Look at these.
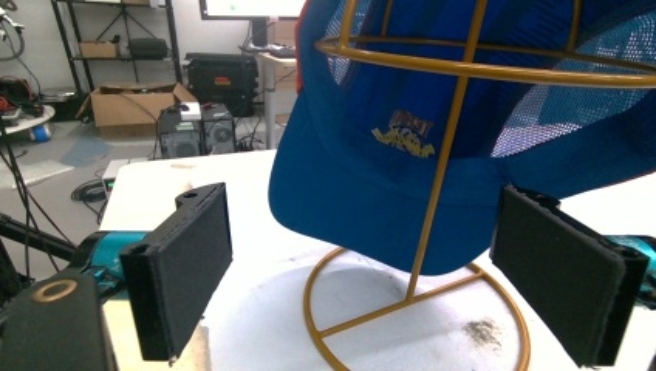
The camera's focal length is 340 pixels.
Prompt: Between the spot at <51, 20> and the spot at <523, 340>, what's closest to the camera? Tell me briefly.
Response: The spot at <523, 340> is closer to the camera.

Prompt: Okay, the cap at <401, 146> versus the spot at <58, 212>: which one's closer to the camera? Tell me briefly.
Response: The cap at <401, 146> is the nearer one.

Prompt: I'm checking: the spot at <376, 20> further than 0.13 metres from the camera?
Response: yes

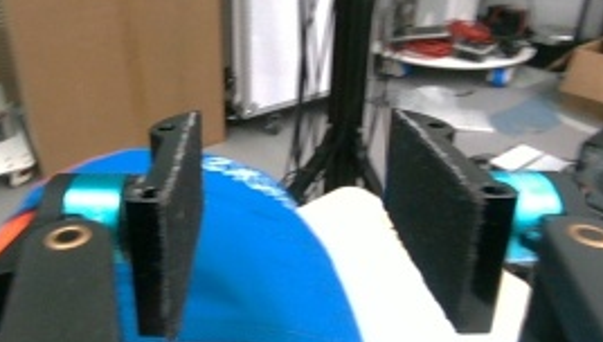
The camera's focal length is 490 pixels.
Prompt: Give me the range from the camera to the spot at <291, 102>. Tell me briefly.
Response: About 2.104 metres from the camera.

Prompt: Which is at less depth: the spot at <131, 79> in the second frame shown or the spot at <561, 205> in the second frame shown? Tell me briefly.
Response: The spot at <561, 205> in the second frame shown, I think.

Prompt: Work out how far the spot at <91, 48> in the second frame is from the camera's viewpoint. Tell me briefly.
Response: I'd estimate 1.540 metres.

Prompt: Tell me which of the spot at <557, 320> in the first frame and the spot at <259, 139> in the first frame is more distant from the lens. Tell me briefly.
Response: The spot at <259, 139> in the first frame, I'd say.

